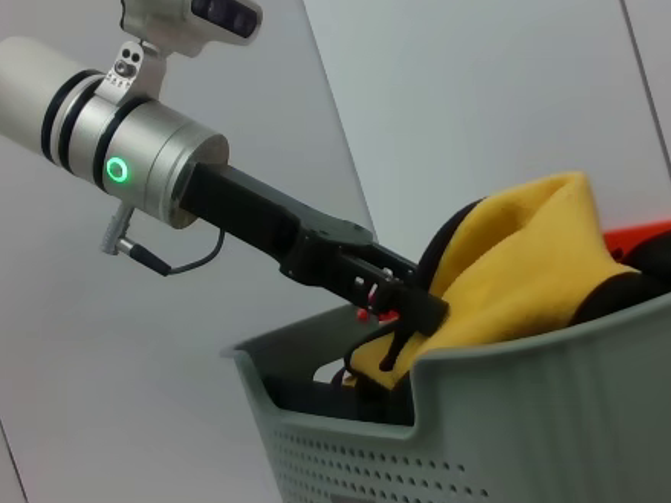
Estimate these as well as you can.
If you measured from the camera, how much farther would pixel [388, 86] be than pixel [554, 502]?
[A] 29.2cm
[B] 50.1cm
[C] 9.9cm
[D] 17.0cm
[B] 50.1cm
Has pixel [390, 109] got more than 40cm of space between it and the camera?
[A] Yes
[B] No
[A] Yes
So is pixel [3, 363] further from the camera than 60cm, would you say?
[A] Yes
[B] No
[A] Yes
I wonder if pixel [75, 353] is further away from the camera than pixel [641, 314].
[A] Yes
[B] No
[A] Yes
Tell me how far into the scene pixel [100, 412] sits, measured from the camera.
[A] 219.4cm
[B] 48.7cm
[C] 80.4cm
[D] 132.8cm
[C] 80.4cm
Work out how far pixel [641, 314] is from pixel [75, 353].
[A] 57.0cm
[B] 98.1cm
[A] 57.0cm
